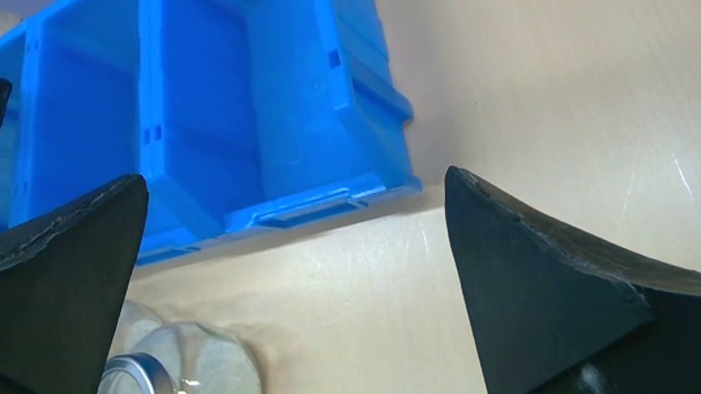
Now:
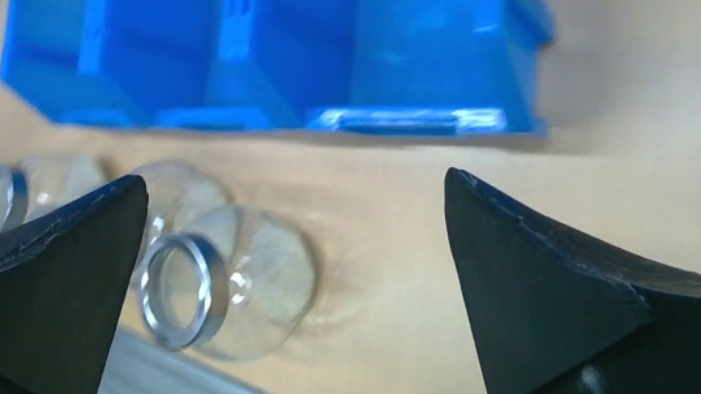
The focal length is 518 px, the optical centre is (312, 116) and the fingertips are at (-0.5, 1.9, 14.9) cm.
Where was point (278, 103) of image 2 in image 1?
[199, 212]
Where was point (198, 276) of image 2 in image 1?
out of view
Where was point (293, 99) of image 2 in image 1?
[211, 207]
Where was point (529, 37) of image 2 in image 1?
[391, 117]
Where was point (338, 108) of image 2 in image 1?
[253, 207]
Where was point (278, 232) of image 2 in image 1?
[220, 345]
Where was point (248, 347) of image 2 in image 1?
out of view
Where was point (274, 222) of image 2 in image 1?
[215, 335]
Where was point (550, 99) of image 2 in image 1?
[420, 163]
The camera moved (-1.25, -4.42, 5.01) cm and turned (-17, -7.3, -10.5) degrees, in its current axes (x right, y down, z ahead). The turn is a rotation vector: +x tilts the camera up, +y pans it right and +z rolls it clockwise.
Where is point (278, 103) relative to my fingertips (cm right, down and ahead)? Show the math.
Same point in image 1: (199, 212)
Lens distortion: small
Corrected for the turn = (199, 212) rotated by (17, 7.3, 10.5) degrees = (266, 42)
Disparity in y = 42 - 103 = -61 px
Pixels from centre = 42 - 116 = -74 px
Depth = (focal length · move down - pixels from centre · move ahead) / disparity = (518 · (-4.42) - (-74) · 5.01) / (-61) = (-2289.56 - (-370.74)) / (-61) = -1918.82 / (-61) = 31.5 cm
Right of the camera = (x - centre x) · depth / focal length = (278 - 312) · 31.5 / 518 = -2.1 cm
Down from the camera = (y - centre y) · depth / focal length = (103 - 116) · 31.5 / 518 = -0.8 cm
From the fingertips = (right, down, depth) - fingertips = (-2.1, -0.8, 31.5) - (-0.5, 1.9, 14.9) = (-1.6, -2.7, 16.6) cm
If I closed now, would that point be between the fingertips? no
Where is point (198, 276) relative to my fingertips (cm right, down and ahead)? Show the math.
Same point in image 1: out of view, so can't triangulate
Estimated depth ≈ 30.1 cm
Right of the camera = (x - centre x) · depth / focal length = (198 - 312) · 30.1 / 518 = -6.6 cm
Down from the camera = (y - centre y) · depth / focal length = (276 - 116) · 30.1 / 518 = 9.3 cm
From the fingertips = (right, down, depth) - fingertips = (-6.6, 9.3, 30.1) - (-0.5, 1.9, 14.9) = (-6.1, 7.4, 15.2) cm
If I closed now, would that point be between the fingertips? no
